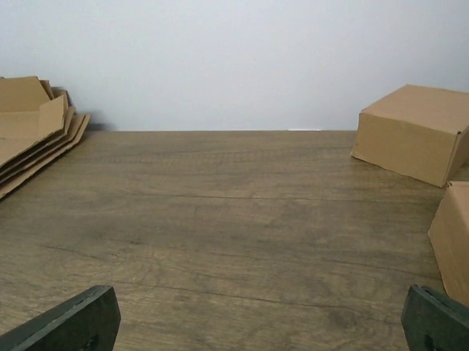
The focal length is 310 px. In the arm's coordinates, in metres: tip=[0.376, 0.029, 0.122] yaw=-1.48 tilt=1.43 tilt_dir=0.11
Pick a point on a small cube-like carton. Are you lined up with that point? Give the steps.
Small cube-like carton: at (424, 132)
Going straight down, the gripper lands: below the picture
Error right in the picture: about 0.156 m
Error up in the picture: about 0.226 m
Picture right, in the arm's axes = (cos(yaw), sin(yaw)) = (cos(-1.48), sin(-1.48)) = (0.091, -0.996)
Picture up, in the arm's axes = (-sin(yaw), cos(yaw)) = (0.996, 0.091)
Move = error right * picture right + error up * picture up = 0.156 * (0.091, -0.996) + 0.226 * (0.996, 0.091) = (0.239, -0.135) m
New position = tip + move = (0.376, 0.029) + (0.239, -0.135) = (0.615, -0.106) m
Distance to move = sqrt(0.239^2 + (-0.135)^2) = 0.274 m
Lined up (within 0.02 m)? 0.274 >= 0.02, so no
